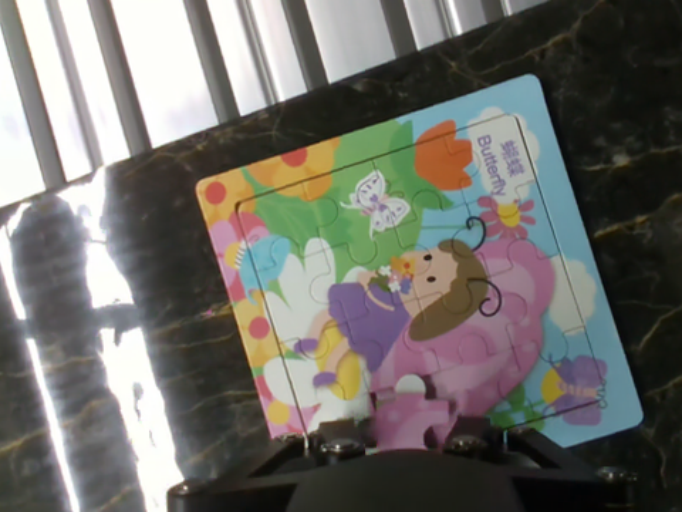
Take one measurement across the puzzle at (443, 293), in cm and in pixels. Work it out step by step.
Actual span: about 14.8 cm
Opposite edges: (247, 355), (589, 248)
Span in pixels = sqrt((589 - 247)^2 + (355 - 248)^2) = 358 px
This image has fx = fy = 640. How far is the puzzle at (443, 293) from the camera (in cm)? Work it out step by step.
Distance from the camera = focal length * actual span / span in pixels = 640 * 14.8 / 358 = 26.5 cm
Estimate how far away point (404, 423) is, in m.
0.259
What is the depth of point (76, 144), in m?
0.276
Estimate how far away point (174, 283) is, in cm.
27.2
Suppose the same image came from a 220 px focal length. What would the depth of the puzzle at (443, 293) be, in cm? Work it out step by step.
Distance from the camera = focal length * actual span / span in pixels = 220 * 14.8 / 358 = 9.1 cm
